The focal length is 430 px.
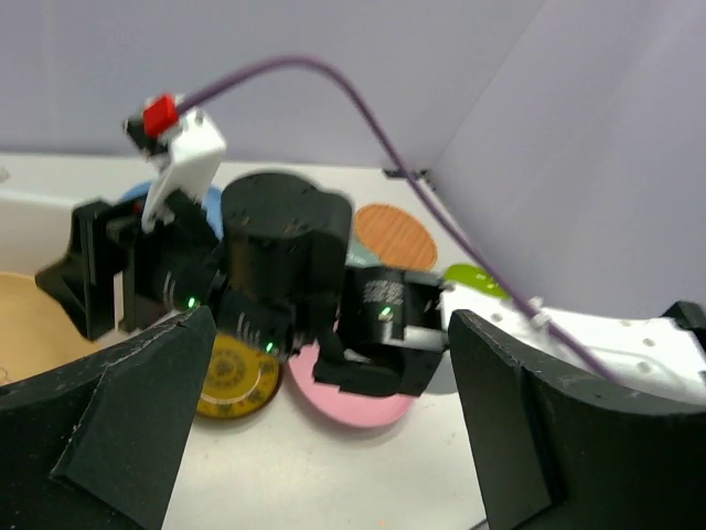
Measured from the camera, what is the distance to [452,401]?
65.4 centimetres

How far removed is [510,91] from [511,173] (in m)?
0.174

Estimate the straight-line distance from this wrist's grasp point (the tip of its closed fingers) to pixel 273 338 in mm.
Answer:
122

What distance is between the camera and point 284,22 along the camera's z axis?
653 mm

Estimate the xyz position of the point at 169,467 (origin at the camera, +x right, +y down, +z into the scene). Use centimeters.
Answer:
(-4.7, 5.3, 11.6)

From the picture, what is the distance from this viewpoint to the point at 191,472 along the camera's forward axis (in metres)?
0.457

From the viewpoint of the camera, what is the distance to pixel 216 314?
27.1 centimetres

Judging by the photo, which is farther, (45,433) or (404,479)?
(404,479)

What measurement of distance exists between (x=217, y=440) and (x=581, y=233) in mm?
732

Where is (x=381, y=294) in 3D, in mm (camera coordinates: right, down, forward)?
(23, 16, 279)

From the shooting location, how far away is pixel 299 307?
0.845 feet

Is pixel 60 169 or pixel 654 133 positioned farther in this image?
pixel 654 133

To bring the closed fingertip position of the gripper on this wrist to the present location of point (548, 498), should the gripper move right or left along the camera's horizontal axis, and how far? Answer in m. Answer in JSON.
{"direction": "right", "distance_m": 0.042}

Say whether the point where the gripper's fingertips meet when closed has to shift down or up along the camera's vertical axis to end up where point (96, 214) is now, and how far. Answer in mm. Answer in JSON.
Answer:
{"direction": "up", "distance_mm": 49}

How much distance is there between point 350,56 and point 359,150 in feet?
0.749

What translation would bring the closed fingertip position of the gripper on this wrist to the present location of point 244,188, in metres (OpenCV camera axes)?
(-0.048, -0.060, 0.081)

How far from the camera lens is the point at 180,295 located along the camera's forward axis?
0.272m

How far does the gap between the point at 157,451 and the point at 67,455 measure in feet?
0.118

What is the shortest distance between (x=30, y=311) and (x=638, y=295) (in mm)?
897

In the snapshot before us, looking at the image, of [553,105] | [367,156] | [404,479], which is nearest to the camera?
[404,479]

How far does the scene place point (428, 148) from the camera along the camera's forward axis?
1046 mm

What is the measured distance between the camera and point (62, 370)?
0.296ft

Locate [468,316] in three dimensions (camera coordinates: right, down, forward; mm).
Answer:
(38, 14, 132)

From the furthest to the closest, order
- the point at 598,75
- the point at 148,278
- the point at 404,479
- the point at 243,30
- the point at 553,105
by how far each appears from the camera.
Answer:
the point at 553,105, the point at 598,75, the point at 243,30, the point at 404,479, the point at 148,278

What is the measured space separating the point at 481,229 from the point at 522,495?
3.190 feet

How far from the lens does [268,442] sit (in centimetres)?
50.8

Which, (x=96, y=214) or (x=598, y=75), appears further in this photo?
(x=598, y=75)
